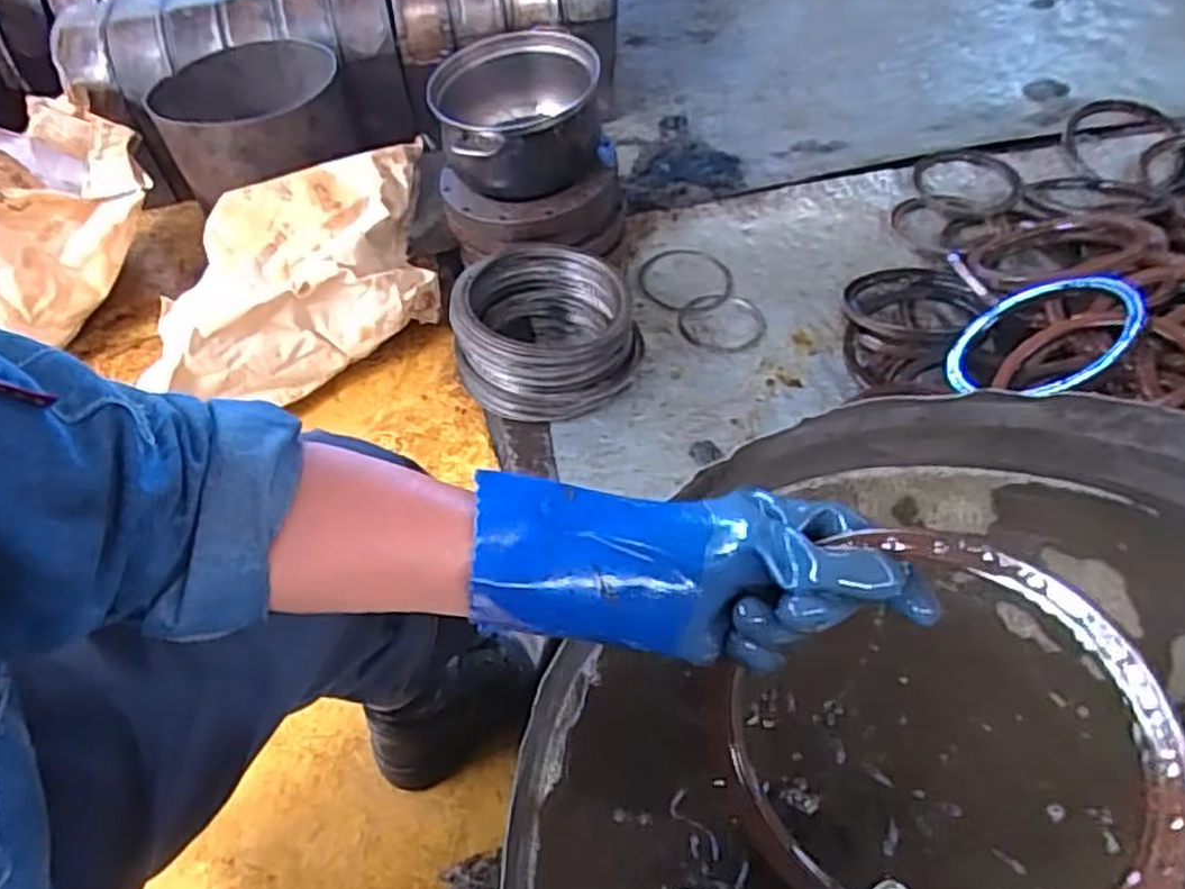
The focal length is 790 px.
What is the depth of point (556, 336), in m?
0.973
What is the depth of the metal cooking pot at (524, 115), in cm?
113.8
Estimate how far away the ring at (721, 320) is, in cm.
113.1
